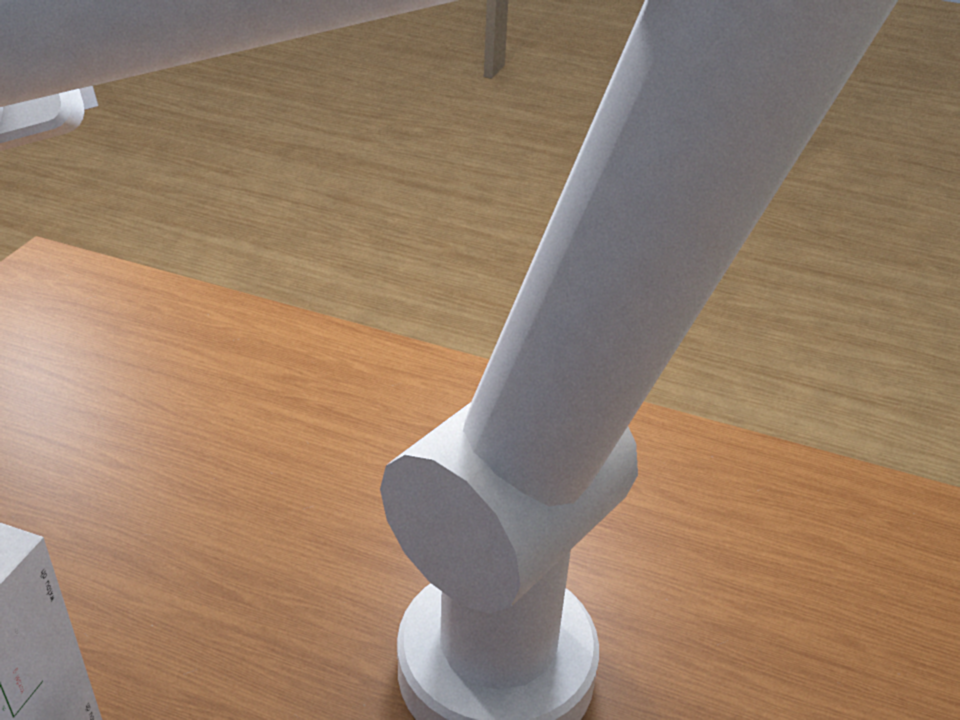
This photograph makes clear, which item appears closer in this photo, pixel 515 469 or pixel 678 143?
pixel 678 143

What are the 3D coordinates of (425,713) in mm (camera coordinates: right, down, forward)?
(-33, 213, 642)

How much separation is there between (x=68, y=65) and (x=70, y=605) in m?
0.41

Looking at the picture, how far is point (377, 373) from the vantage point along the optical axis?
3.035 ft

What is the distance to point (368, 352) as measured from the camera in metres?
0.95

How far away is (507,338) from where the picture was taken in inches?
19.15

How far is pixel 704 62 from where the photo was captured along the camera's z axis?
13.51 inches

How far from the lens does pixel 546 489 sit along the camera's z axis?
0.52 meters

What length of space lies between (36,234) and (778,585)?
93.25 inches

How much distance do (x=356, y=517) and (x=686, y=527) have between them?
247 mm

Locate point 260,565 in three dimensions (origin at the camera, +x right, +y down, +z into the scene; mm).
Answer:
(-155, 145, 754)

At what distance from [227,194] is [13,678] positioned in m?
2.42

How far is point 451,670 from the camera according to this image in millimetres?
650

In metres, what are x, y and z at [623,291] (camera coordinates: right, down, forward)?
(0.056, -0.027, 0.417)

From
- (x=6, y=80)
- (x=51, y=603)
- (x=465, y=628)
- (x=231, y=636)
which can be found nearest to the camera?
(x=6, y=80)

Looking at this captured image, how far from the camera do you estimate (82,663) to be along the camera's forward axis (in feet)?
2.00

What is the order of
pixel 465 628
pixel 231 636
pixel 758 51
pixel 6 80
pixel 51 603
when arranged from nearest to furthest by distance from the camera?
pixel 758 51 → pixel 6 80 → pixel 51 603 → pixel 465 628 → pixel 231 636

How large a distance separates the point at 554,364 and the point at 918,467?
6.152ft

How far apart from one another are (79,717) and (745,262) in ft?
7.54

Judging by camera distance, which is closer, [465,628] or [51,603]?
[51,603]

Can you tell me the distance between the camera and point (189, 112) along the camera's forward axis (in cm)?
322.3

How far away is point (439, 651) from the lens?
2.168 feet

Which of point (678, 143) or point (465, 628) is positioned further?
point (465, 628)
